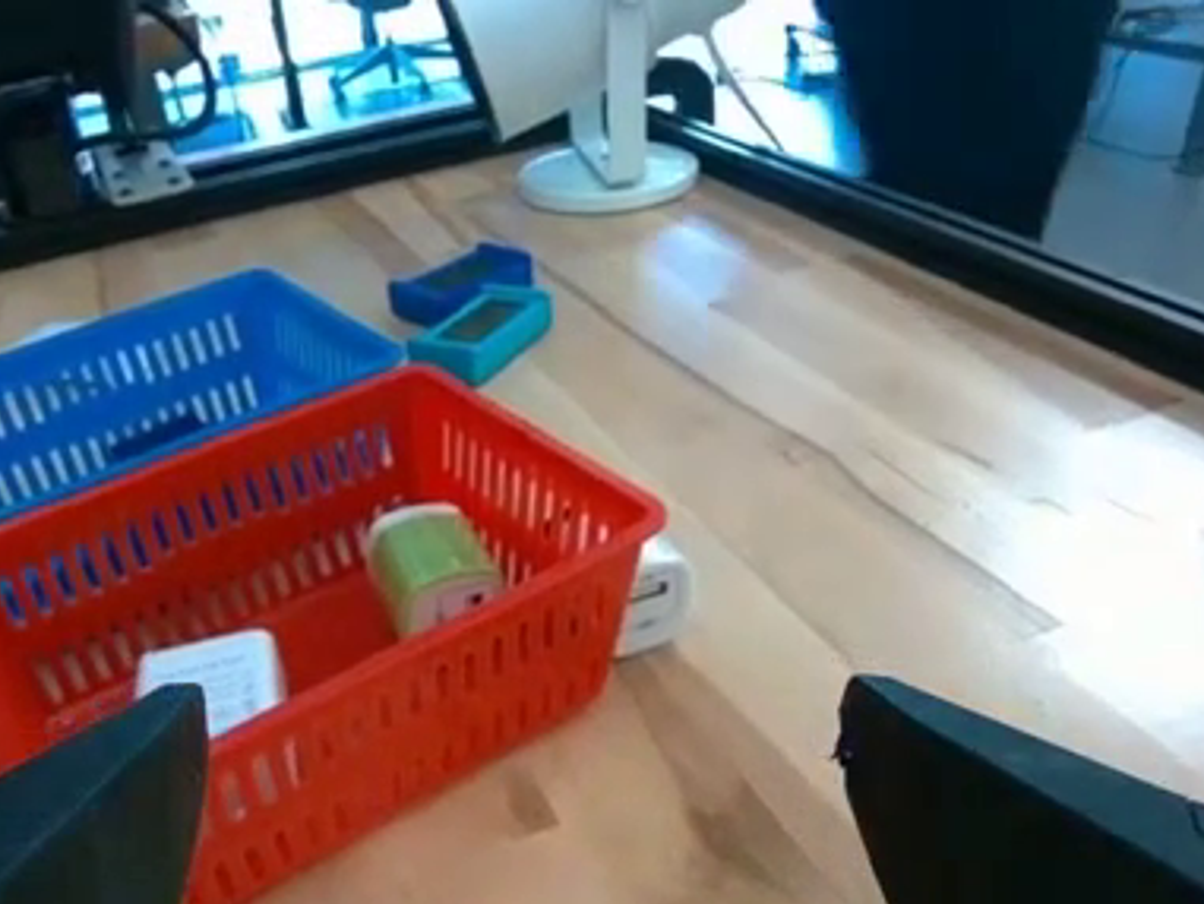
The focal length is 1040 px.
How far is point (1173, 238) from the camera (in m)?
2.431
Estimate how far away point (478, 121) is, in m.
0.699
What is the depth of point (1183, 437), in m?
0.334
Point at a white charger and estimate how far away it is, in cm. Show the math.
Pixel: (662, 589)
Edges: (645, 650), (675, 544)
Span in the image = √((675 − 645)² + (650 − 544)²) = 110 px
Real span ≈ 3.1 cm
Depth = focal length × real span / span in the image = 1040 × 3.1 / 110 = 29.3 cm
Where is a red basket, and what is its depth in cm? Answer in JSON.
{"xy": [197, 551], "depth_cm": 29.6}
